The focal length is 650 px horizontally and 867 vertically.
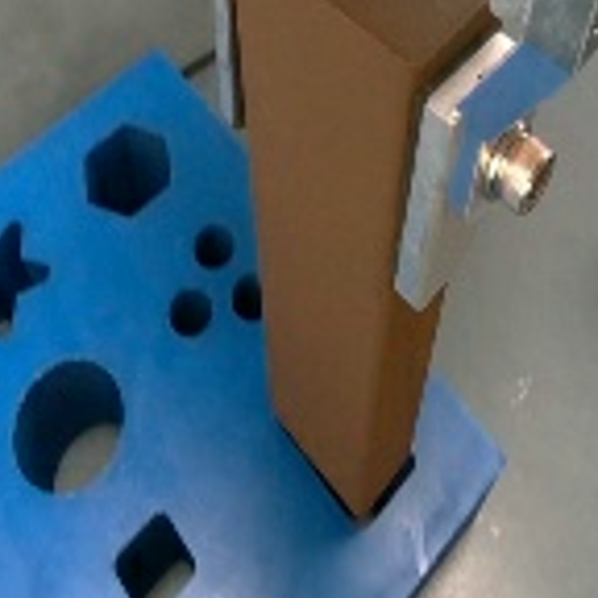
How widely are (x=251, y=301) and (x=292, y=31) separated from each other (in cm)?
17.5

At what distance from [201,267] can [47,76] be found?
0.480ft

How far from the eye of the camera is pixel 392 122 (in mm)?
116

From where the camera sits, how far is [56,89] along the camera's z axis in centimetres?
35.9

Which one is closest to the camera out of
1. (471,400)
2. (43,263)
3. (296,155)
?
(296,155)

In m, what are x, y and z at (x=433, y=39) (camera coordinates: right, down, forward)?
(0.023, -0.033, 0.110)

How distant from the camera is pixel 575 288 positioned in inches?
13.26

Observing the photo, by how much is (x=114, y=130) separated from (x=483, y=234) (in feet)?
0.641

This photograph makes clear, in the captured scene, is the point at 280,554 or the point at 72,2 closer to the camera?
the point at 280,554

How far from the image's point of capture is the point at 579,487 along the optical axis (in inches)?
11.59

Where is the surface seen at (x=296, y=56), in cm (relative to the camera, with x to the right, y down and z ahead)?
(0.0, -3.6, 13.0)

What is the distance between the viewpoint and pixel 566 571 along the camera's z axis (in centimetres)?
28.0

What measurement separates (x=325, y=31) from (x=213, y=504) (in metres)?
0.157

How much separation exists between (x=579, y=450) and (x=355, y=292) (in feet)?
0.637

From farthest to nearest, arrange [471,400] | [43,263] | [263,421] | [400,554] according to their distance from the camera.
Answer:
[471,400] → [43,263] → [263,421] → [400,554]

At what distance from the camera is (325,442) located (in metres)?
0.220

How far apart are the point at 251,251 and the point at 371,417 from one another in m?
0.117

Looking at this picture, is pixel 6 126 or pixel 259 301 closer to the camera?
pixel 259 301

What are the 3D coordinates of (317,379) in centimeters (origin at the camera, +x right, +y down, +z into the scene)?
(0.6, 1.9, 19.9)

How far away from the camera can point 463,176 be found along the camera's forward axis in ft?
0.375

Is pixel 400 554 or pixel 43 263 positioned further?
pixel 43 263

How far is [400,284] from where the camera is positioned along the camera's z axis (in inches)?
5.53

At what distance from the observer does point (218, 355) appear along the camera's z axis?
0.870ft
